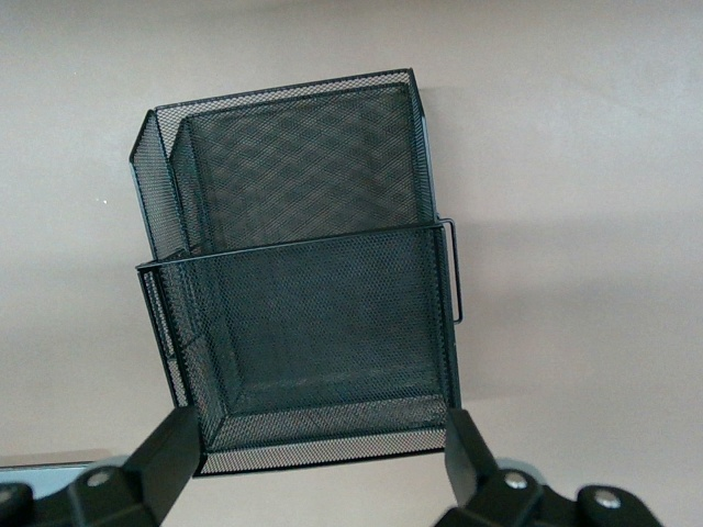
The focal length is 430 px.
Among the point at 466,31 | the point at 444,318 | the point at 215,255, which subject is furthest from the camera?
the point at 466,31

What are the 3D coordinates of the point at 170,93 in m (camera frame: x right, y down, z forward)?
(-0.197, -0.184, 0.454)

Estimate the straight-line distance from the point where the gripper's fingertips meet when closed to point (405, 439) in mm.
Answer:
242

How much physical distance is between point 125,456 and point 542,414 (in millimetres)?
535

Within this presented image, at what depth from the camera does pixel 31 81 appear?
454mm

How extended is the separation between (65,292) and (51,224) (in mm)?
82

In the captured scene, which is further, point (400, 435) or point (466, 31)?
point (466, 31)

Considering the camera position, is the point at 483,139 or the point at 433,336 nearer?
the point at 483,139

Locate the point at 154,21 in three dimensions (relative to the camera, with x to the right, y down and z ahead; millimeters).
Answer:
(-208, -254, 439)

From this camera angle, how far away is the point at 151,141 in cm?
37.6

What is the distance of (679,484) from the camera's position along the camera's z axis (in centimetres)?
53.8

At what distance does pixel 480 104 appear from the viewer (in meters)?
0.448

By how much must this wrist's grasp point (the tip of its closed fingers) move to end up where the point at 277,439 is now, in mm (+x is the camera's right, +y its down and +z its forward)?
(-61, 103, 231)

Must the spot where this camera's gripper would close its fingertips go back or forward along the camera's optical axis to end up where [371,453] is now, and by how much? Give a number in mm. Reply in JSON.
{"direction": "forward", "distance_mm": 206}

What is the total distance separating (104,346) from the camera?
0.518 metres

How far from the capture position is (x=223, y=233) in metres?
0.483

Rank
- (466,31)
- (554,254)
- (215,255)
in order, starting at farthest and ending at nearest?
(554,254) → (466,31) → (215,255)

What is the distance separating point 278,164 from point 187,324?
194 millimetres

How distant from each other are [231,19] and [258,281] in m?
0.280

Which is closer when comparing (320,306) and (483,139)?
(483,139)

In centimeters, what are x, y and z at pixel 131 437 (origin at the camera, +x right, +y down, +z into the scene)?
(-28.8, 22.3, 54.4)

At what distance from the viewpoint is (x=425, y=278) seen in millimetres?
485

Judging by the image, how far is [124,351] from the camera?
1.702 feet

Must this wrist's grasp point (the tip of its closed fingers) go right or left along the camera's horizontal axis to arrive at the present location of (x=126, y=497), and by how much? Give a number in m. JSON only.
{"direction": "left", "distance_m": 0.043}

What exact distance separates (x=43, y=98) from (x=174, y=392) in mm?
357

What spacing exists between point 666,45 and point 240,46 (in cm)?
43.8

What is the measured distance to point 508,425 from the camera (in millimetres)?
526
